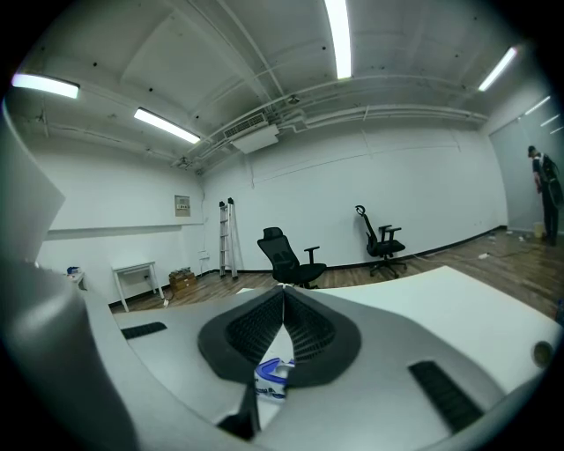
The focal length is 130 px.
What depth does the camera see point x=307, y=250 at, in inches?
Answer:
About 70.0 in
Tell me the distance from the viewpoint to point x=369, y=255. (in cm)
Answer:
About 218.0 cm
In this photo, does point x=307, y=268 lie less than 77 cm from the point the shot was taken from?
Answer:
No
